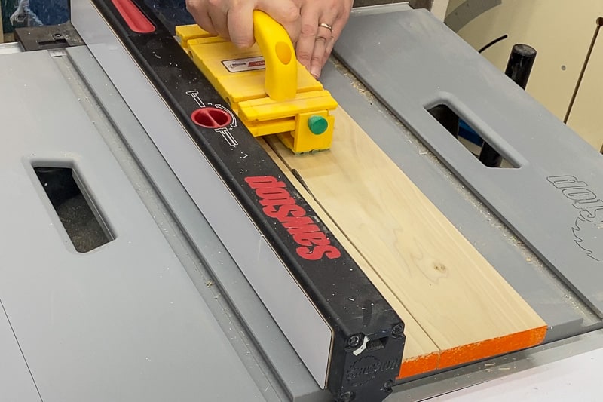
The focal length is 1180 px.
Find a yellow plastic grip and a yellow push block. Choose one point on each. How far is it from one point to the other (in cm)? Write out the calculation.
Yellow plastic grip: pixel (276, 56), depth ≈ 120.3 cm
Yellow push block: pixel (266, 84), depth ≈ 122.6 cm
Gap in the image plane ≈ 2.8 cm
Depth gap = 122.6 − 120.3 = 2.3 cm
Total distance = √(gap in the image plane² + depth gap²) = √(2.8² + 2.3²) = 3.6 cm
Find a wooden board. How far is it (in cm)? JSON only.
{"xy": [411, 253], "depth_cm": 115.2}
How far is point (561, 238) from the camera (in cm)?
120.7
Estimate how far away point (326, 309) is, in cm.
99.9
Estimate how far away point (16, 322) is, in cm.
104.0
